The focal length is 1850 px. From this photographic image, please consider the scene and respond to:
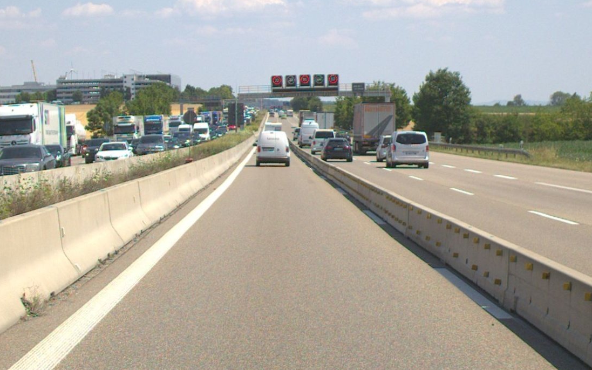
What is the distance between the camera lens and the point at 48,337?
47.2ft

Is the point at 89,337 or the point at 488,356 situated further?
the point at 89,337

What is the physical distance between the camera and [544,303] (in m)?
15.4

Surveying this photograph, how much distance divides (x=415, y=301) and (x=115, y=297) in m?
2.93

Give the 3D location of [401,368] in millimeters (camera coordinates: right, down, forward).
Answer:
(716, 1236, 12558)

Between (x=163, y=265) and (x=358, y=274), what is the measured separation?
2.73m

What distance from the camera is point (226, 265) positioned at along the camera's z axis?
22820mm

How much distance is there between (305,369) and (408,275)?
8.80 m

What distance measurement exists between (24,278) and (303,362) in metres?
4.10

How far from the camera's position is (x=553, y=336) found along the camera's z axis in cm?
1468

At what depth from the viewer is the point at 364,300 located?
18.0 meters

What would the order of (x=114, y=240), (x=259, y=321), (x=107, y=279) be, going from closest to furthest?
(x=259, y=321) < (x=107, y=279) < (x=114, y=240)

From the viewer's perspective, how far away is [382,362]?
507 inches

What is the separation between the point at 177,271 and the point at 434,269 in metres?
3.08

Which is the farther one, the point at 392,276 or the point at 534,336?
the point at 392,276

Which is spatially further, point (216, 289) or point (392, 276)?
point (392, 276)

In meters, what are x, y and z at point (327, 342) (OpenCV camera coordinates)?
(0.24, 1.20, 14.17)

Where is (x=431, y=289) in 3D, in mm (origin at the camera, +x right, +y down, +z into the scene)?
(1403, 1069, 19098)

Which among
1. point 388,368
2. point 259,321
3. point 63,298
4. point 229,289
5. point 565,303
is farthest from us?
point 229,289

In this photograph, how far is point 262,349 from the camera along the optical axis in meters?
13.7

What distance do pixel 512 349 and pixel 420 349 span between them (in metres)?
0.68

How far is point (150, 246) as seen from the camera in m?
26.3

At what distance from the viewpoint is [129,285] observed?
64.6ft
